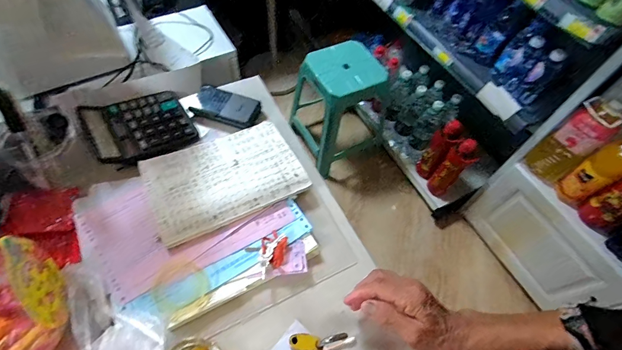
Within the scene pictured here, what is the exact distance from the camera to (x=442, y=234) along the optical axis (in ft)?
4.372

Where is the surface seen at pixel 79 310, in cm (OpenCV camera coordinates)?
(-24.5, 14.3, 35.3)

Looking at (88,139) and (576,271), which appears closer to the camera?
(88,139)

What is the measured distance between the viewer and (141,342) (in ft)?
1.058

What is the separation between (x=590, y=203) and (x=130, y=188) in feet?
3.601

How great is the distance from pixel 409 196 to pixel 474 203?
0.246m

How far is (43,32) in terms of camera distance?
50.2 cm

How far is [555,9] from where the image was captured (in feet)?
2.489

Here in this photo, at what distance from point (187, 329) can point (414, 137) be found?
1.182 m

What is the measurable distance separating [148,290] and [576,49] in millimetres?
995

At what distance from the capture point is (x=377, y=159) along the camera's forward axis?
144.3cm

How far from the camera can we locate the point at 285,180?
0.459 meters

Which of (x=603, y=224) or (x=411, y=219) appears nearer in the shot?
(x=603, y=224)

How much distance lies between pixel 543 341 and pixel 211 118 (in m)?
0.511

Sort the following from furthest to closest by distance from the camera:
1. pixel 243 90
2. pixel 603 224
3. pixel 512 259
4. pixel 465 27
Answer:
pixel 512 259 > pixel 465 27 > pixel 603 224 > pixel 243 90

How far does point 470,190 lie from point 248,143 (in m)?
0.994

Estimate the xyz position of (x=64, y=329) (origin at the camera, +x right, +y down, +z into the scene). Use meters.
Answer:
(-0.250, 0.157, 0.340)

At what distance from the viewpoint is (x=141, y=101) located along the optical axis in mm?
524

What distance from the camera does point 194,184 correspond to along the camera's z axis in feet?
1.471

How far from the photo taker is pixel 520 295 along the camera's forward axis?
1.190m

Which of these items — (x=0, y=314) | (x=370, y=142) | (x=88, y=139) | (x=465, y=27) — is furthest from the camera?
(x=370, y=142)

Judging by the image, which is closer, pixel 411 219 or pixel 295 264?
pixel 295 264

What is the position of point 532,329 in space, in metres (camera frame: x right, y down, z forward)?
(0.221, 0.154, 0.333)
